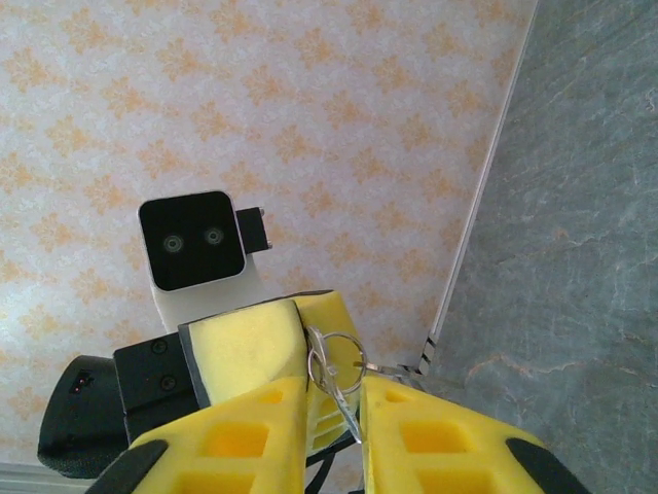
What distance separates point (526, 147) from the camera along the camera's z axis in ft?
1.649

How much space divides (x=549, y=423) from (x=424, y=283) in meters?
0.342

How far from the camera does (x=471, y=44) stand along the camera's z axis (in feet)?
2.075

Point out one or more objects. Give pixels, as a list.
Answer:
- key [353, 417]

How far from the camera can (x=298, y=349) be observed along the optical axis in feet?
0.326

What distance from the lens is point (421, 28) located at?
0.616 meters

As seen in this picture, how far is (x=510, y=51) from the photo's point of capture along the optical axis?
2.111 feet

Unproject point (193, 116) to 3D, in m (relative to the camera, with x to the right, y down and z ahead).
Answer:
(-0.204, -0.186, 0.587)

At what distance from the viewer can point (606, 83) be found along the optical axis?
401 millimetres

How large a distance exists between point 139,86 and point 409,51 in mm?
405

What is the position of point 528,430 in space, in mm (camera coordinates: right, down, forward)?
(196, 188, 400)

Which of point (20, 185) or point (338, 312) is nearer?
point (338, 312)

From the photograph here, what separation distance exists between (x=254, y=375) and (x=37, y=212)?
2.063 ft

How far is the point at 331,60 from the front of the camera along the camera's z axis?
0.604m

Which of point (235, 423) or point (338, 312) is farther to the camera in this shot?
point (338, 312)

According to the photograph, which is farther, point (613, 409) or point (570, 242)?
point (570, 242)

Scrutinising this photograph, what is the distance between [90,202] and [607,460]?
2.211 ft

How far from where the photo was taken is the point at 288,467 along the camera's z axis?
0.198ft
